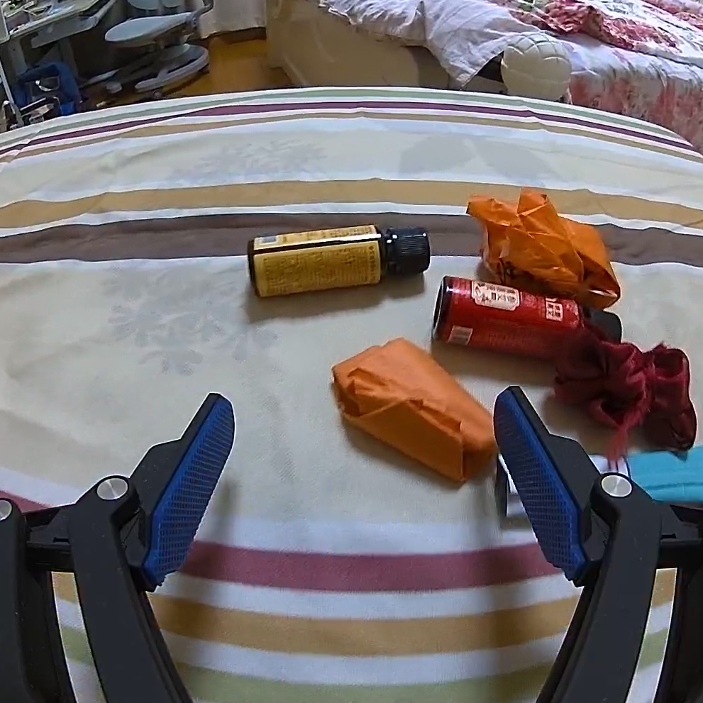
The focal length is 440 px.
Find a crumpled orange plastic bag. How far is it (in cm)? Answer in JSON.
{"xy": [542, 245], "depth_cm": 14.6}
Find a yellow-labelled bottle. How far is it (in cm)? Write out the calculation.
Location: (336, 259)
Endpoints: (248, 269), (430, 248)
Span in pixels = sqrt((430 - 248)^2 + (269 - 248)^2) = 183 px
True span ≈ 7.1 cm
Depth = focal length * true span / span in pixels = 440 * 7.1 / 183 = 17.1 cm
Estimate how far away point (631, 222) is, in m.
0.214
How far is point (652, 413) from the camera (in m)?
0.121
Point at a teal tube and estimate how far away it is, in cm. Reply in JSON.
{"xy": [677, 472], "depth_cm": 11.3}
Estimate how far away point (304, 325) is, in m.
0.166
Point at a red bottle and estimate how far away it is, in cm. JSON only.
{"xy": [506, 316], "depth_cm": 14.2}
